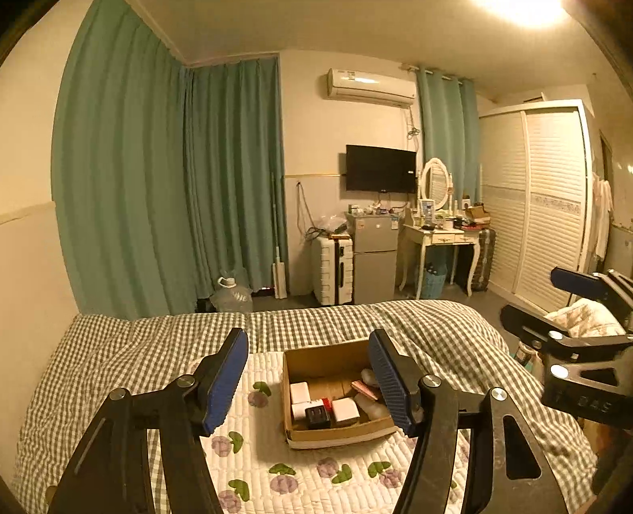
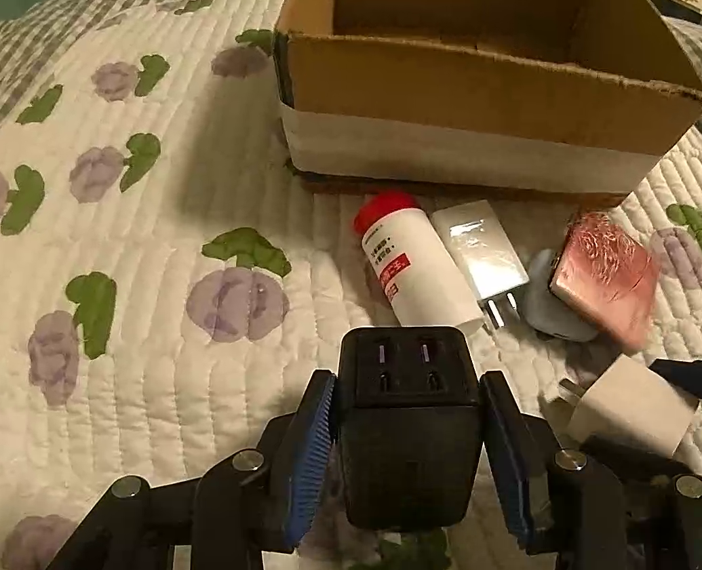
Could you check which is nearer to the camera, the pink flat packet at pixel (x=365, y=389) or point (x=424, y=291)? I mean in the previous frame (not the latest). pink flat packet at pixel (x=365, y=389)
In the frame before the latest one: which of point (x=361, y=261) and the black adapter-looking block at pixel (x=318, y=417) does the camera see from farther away point (x=361, y=261)
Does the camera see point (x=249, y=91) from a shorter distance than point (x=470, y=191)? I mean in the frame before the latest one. Yes
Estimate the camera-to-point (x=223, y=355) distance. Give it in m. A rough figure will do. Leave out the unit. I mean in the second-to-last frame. 0.1
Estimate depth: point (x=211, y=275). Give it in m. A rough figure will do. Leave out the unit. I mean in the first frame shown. 2.3
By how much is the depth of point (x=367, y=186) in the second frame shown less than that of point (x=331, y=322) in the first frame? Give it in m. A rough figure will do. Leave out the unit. 0.5
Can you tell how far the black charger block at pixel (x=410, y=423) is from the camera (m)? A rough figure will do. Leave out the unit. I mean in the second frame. 0.1
